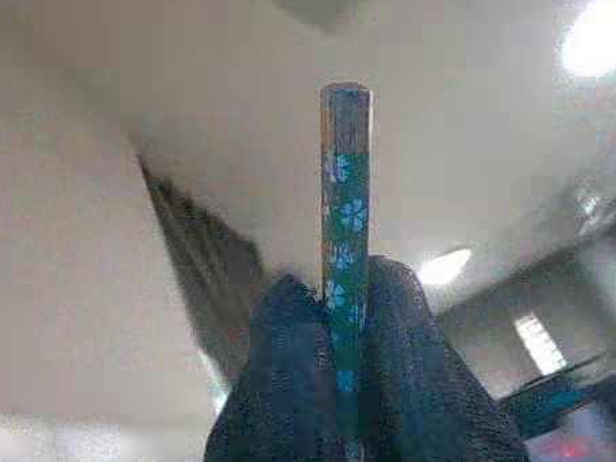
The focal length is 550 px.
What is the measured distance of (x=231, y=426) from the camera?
2.53 inches

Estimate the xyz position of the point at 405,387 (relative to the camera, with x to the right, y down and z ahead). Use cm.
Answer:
(1.2, 1.9, 6.5)

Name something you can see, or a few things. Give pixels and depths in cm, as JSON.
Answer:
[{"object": "chopstick", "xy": [345, 181], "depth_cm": 8.0}]

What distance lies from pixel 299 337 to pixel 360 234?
18 mm

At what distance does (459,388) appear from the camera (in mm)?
64

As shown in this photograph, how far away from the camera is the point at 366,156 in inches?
3.20

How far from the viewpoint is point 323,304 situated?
85 mm

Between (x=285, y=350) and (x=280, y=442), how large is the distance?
0.015 m

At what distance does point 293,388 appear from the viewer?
66 millimetres

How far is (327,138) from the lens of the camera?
0.270 feet

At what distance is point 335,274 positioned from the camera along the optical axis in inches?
3.21

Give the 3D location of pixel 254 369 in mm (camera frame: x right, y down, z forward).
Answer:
(-7, 19, 72)

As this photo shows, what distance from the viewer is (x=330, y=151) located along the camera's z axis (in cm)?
8.1
